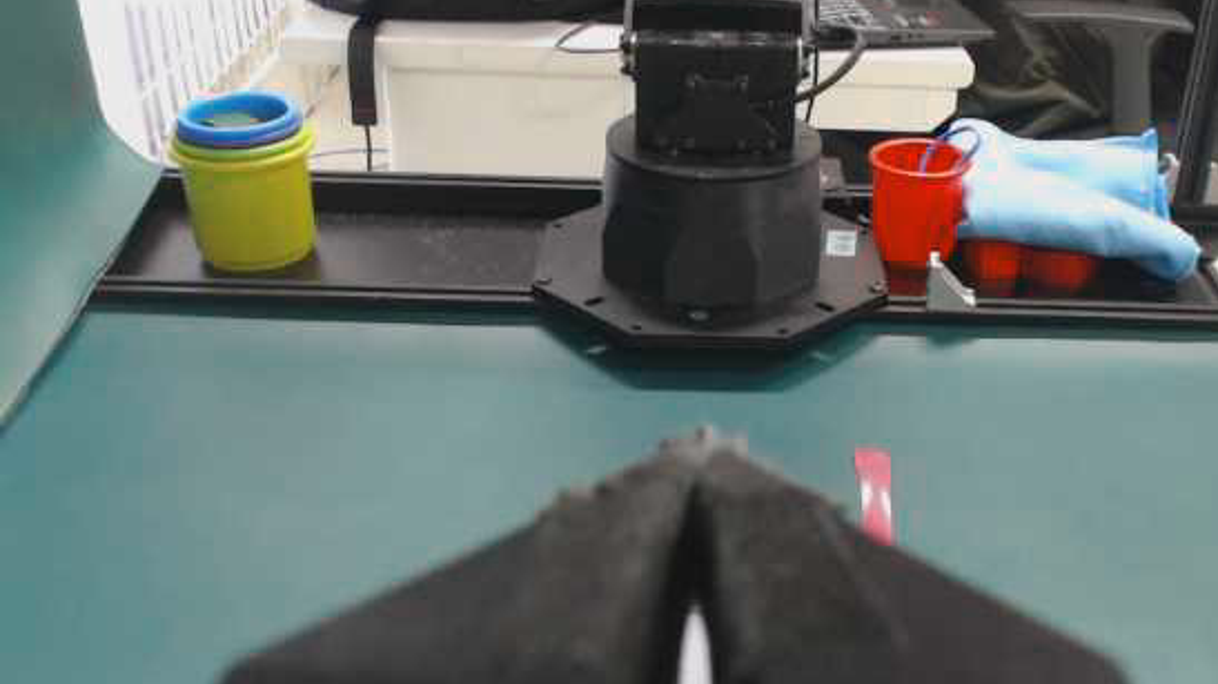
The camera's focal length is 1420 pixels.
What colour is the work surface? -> The work surface is dark teal green.
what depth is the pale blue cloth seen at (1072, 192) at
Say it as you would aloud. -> Eighty-five centimetres
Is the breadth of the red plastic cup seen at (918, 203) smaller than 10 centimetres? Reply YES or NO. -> YES
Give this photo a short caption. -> Gripper's view of a robot workbench
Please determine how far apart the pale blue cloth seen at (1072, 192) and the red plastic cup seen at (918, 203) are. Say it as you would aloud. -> Nine centimetres
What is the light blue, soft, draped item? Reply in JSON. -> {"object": "cloth"}
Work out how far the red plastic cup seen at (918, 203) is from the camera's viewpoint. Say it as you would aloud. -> Eighty-four centimetres
